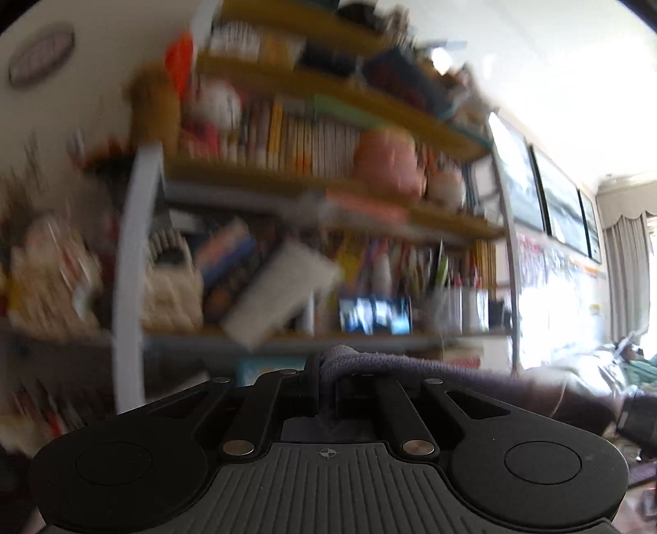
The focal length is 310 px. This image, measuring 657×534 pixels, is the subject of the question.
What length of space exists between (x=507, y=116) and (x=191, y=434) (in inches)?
92.14

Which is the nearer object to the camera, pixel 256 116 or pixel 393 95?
pixel 256 116

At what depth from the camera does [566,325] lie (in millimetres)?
1672

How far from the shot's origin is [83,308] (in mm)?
346

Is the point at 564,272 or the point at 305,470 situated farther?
the point at 564,272

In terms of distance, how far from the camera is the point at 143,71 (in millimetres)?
324

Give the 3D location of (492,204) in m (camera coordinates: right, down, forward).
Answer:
(0.517, -0.252, 0.860)

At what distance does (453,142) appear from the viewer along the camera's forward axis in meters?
0.81

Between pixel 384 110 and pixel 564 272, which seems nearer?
pixel 384 110

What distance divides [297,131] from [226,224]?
30.0cm

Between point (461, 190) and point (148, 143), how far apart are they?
0.70m

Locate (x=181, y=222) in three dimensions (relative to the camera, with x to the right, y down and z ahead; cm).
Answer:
(-24.0, -10.0, 45.3)

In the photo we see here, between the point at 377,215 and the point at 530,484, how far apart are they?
56.9 centimetres

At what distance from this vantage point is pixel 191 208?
0.53 meters

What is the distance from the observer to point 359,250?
662 mm

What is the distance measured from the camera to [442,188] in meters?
0.69

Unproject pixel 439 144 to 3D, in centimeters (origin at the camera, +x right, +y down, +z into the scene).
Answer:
(33.6, -42.3, 82.5)

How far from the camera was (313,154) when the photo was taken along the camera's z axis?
65.6cm

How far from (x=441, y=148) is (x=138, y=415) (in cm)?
98.8

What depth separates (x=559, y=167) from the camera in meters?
1.96

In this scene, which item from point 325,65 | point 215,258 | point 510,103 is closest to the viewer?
point 215,258

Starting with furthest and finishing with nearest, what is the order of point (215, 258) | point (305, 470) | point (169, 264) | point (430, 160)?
point (430, 160) → point (215, 258) → point (169, 264) → point (305, 470)

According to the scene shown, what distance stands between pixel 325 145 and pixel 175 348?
21.70 inches
